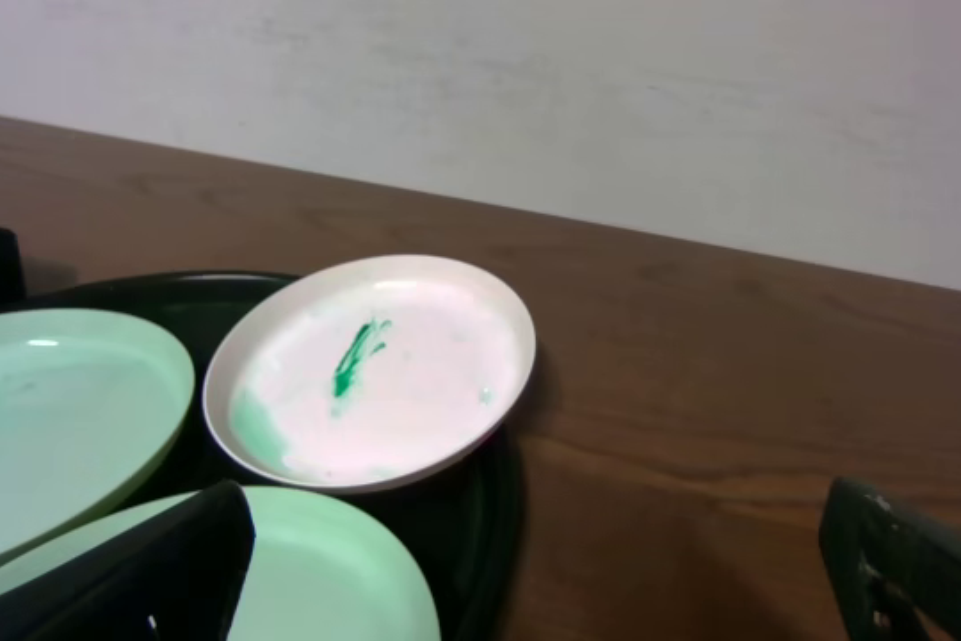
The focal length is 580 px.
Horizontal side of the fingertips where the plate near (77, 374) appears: left
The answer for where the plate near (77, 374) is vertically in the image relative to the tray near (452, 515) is up.
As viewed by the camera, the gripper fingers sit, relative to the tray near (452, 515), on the right.
